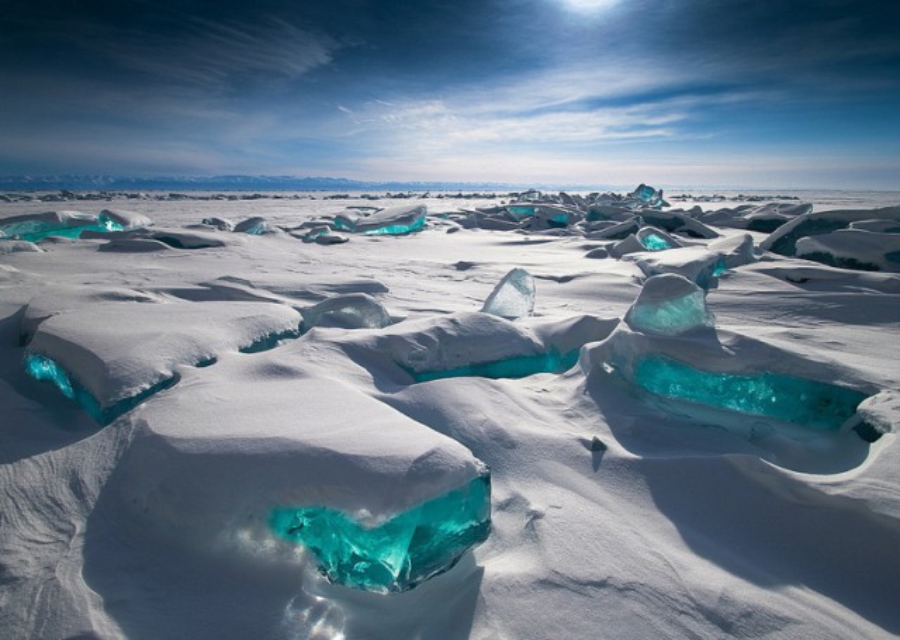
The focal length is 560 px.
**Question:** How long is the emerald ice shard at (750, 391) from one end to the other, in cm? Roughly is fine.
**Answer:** Around 92 centimeters.

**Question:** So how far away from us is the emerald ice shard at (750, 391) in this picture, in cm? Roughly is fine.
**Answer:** Around 231 centimeters.

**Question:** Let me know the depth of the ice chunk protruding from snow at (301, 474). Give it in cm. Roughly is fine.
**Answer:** Around 148 centimeters.

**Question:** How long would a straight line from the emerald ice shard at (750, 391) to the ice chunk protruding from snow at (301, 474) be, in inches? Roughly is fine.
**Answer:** Around 73 inches.

